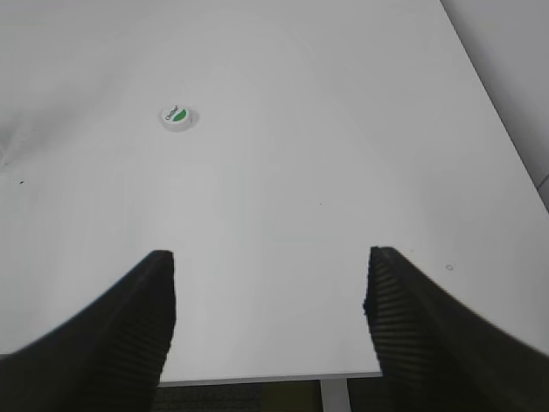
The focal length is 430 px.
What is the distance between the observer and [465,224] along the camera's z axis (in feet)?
1.224

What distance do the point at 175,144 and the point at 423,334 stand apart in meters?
0.356

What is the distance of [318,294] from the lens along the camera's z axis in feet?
1.113

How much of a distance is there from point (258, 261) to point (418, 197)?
157 mm

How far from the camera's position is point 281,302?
335 mm

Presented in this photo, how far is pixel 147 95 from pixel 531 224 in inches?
15.00

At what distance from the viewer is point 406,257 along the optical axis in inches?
14.00

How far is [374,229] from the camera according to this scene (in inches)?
14.54

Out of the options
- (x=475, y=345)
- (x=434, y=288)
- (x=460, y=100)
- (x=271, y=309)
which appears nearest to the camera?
(x=475, y=345)

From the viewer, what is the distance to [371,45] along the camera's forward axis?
48.7cm

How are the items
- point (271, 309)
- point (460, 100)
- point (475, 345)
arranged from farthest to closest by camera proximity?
point (460, 100) > point (271, 309) > point (475, 345)

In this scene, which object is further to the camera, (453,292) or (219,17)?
(219,17)

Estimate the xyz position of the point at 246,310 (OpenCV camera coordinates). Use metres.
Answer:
(-0.021, 0.080, 0.331)

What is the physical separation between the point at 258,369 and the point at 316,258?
0.097 metres

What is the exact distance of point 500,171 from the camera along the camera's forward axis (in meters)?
0.404

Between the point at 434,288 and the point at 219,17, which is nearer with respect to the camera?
the point at 434,288

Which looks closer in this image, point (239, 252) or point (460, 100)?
point (239, 252)

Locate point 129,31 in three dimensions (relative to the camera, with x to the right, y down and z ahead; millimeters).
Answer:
(-164, -198, 485)

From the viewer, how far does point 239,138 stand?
0.415 metres

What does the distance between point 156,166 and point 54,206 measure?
0.090m

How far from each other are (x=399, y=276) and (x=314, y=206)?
28.1 cm

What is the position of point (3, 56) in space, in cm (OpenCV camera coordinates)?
(-28.8, -15.9, 45.7)

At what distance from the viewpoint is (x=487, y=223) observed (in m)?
0.373
